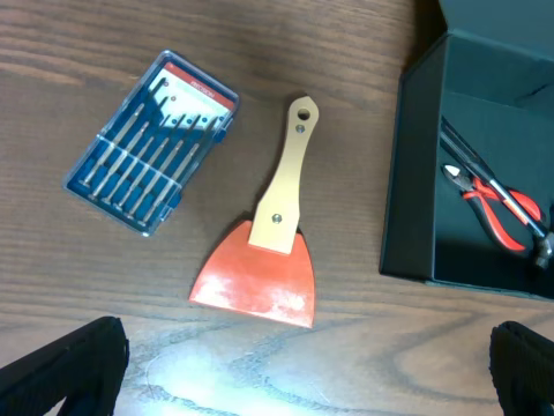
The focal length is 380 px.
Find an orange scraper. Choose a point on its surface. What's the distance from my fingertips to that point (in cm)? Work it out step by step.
Where the fingertips would meet: at (305, 341), depth ≈ 9.5 cm
Orange scraper: at (256, 275), depth ≈ 28.7 cm
Ahead = object depth − fingertip depth = 28.7 − 9.5 = 19.2 cm
Right of the fingertips ≈ -3.9 cm
Down from the fingertips ≈ 1.8 cm
Total distance = √(ahead² + right² + down²) = √(19.2² + (-3.9)² + 1.8²) = 19.7 cm
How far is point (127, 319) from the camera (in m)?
0.275
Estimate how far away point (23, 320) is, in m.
0.262
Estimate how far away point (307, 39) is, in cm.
33.2
